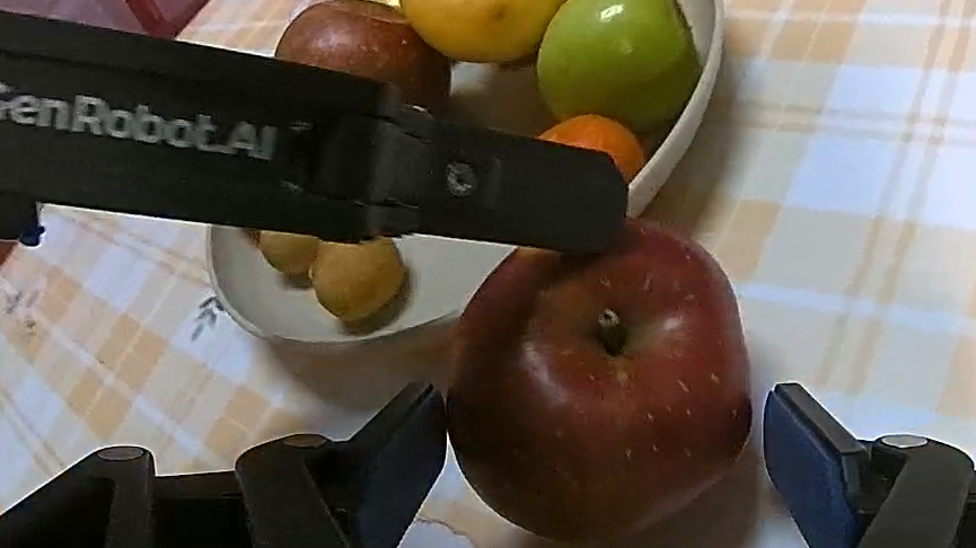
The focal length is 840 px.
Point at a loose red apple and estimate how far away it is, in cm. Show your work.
Pixel: (598, 386)
Opposite edges: (448, 423), (746, 348)
Size in pixels = √((746 − 448)² + (423 − 348)²) = 307 px
True size ≈ 5.0 cm
Distance from the camera = focal length × true size ÷ size in pixels = 840 × 5.0 ÷ 307 = 13.7 cm
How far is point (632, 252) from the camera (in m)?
0.140
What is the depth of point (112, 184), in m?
0.081
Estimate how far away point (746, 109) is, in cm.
25.3
